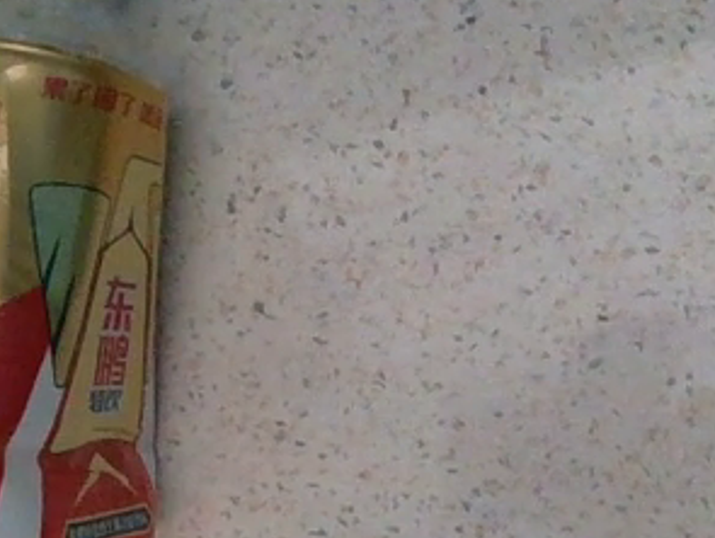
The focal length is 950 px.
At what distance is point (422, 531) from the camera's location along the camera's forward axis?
0.264 meters

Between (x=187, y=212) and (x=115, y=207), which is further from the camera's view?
(x=187, y=212)

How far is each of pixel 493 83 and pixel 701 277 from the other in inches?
3.09

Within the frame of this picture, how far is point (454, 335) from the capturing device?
0.266m

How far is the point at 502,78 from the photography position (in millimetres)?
268

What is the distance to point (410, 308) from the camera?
0.270 m

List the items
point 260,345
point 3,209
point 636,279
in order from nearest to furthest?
point 3,209 → point 636,279 → point 260,345

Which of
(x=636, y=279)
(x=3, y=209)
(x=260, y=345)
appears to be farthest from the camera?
(x=260, y=345)

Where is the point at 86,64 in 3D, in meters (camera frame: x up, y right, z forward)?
(0.050, -0.066, 0.243)

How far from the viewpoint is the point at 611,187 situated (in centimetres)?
25.8

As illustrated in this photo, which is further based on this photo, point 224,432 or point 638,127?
point 224,432

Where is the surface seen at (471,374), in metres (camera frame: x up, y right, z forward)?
(-0.030, 0.032, 0.264)

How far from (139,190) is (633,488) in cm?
15.4

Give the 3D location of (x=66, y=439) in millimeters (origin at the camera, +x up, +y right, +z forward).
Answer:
(-43, -73, 240)

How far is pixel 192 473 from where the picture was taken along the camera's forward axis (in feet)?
0.932

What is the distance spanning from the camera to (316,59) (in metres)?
0.283

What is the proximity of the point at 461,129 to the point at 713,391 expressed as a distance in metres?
0.100

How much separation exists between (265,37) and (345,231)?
0.063 m

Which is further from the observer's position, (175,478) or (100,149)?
(175,478)

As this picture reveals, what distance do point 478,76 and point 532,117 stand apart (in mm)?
19

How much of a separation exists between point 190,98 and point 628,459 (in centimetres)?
16.6

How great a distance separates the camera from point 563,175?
262 millimetres

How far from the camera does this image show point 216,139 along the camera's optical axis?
29.0 centimetres
